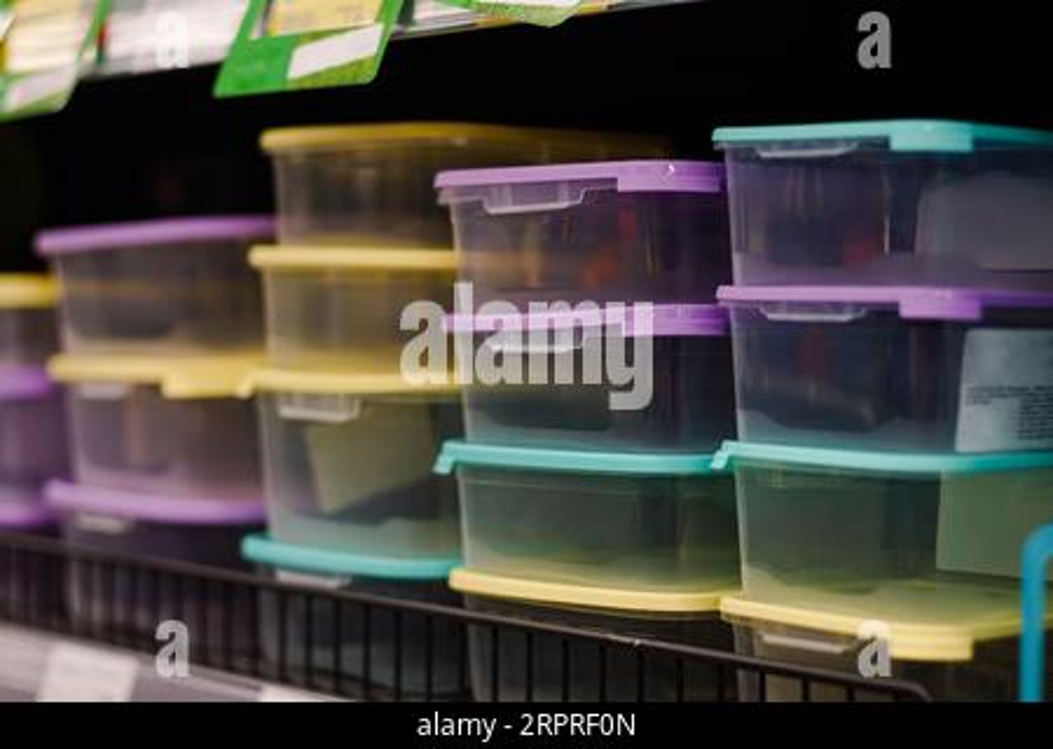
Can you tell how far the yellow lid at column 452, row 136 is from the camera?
166.1cm

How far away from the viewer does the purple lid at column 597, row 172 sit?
151.2cm

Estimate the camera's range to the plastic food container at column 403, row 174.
167.7cm

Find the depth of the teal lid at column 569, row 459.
152.5cm

